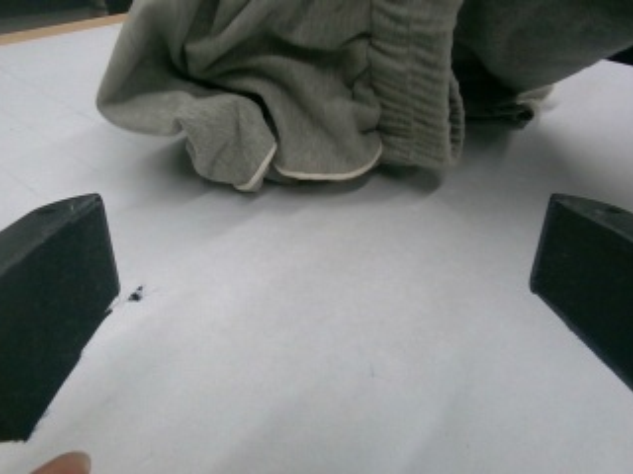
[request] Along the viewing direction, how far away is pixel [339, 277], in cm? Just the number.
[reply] 17.2
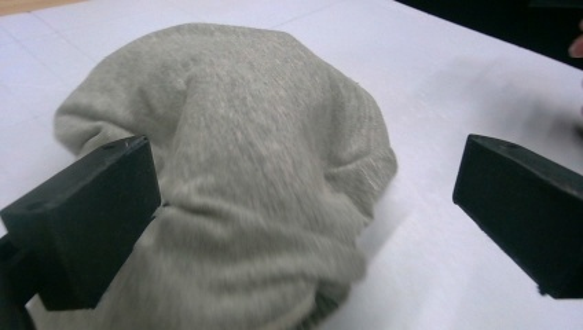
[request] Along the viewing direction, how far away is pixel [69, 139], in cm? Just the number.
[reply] 12.5
